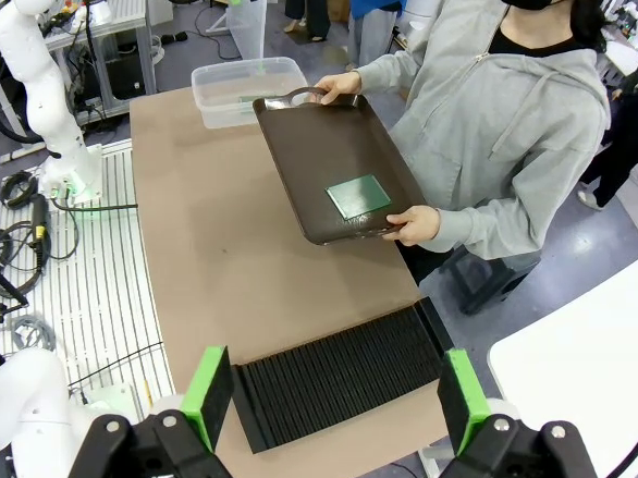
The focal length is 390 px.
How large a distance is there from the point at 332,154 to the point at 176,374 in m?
0.574

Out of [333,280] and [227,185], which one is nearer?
[333,280]

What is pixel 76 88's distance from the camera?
6.577 feet

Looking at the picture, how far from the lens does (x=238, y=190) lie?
986mm

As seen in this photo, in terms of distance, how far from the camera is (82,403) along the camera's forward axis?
28.77 inches

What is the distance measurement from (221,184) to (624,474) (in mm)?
1394

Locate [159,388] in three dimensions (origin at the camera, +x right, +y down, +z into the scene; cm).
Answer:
(-38.1, 35.1, 82.7)

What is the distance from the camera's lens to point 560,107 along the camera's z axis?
57.2 cm

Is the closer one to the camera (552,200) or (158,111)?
(552,200)

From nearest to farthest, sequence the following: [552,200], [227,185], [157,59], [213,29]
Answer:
1. [552,200]
2. [227,185]
3. [157,59]
4. [213,29]

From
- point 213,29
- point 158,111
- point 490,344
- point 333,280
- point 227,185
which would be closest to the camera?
point 333,280

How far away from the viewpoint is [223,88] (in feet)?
3.810

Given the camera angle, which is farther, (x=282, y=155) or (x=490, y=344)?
(x=490, y=344)

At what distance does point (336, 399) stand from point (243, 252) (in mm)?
395

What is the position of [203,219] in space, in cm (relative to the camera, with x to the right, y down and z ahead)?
(-28.4, -4.9, 92.8)

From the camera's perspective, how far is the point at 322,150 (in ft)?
2.749

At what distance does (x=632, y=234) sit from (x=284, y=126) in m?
3.066

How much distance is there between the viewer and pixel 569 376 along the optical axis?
829 millimetres

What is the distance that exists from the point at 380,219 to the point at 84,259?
0.815 m

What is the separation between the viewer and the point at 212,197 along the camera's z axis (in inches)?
37.96

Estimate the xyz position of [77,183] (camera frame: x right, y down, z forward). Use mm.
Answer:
(-733, -172, 1021)

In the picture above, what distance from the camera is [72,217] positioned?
101.5 centimetres

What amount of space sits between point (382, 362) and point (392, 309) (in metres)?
0.136
